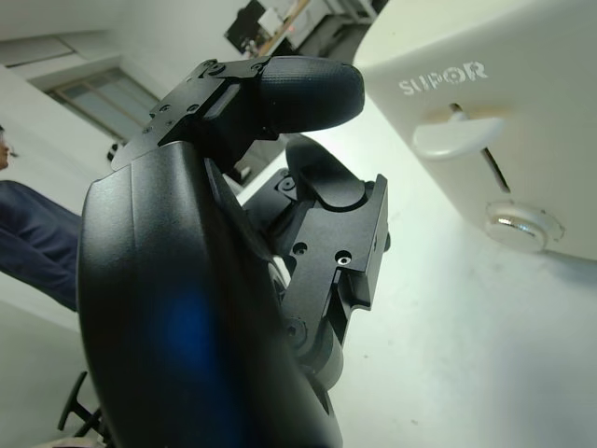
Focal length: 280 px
Estimate the camera's range to the spot at pixel column 423, row 271. 9.5in
which of the spot at pixel column 456, row 99 and the spot at pixel column 32, row 31 does the camera see from farther away The spot at pixel column 32, row 31
distance camera the spot at pixel column 498, row 390 6.2in
Of the spot at pixel column 345, row 387 and the spot at pixel column 496, row 383, which one is farther from the camera? The spot at pixel column 345, row 387
Estimate the distance that separates the spot at pixel column 456, row 99 and the spot at pixel column 345, row 387. 9.1in
Depth reading at the spot at pixel column 49, row 84? 97.0in
